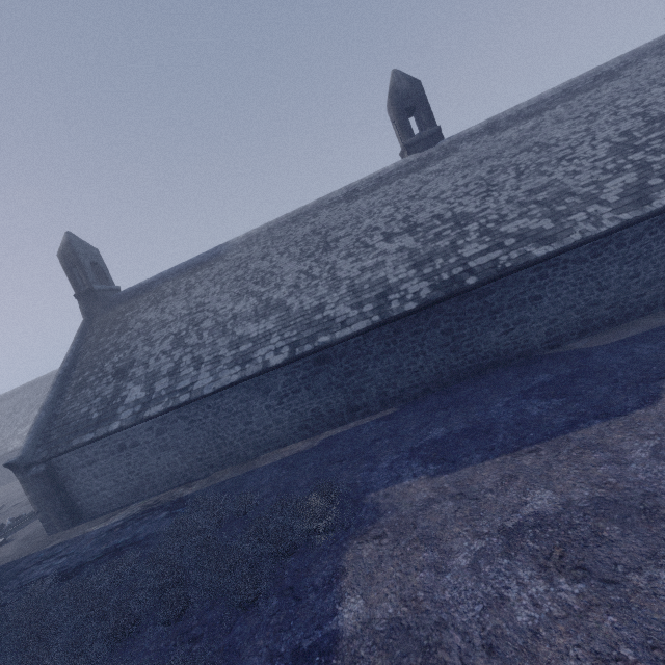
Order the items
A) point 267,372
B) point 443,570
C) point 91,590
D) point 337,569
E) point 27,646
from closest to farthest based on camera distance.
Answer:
point 443,570
point 337,569
point 27,646
point 91,590
point 267,372

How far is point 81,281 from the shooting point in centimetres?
1819

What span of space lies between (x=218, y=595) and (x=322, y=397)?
246 inches

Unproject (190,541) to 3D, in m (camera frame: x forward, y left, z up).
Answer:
(7.88, 3.36, -4.96)

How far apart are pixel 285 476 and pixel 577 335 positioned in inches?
390

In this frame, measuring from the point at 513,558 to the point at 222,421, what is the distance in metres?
9.84

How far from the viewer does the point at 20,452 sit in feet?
42.5

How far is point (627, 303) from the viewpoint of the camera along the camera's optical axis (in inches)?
398

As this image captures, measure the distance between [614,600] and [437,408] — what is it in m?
6.24

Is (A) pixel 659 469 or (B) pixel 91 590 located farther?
(B) pixel 91 590

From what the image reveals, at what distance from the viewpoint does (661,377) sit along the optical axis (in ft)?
22.6

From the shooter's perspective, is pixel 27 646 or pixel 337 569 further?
pixel 27 646

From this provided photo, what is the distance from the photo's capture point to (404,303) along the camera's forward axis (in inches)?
426

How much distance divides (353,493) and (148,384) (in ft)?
31.7

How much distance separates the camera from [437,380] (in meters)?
11.0

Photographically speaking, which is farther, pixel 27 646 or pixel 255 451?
pixel 255 451

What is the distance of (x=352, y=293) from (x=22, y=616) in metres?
11.9

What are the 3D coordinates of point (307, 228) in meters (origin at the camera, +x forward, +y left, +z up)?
(15.85, 1.21, 4.98)

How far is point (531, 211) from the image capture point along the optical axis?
11.3 meters

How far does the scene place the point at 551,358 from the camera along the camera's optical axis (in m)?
9.89

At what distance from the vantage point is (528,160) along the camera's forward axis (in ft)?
42.9

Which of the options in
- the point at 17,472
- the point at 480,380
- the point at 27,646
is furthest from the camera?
the point at 17,472

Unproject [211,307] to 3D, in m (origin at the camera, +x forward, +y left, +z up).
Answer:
(14.56, 5.30, 1.11)
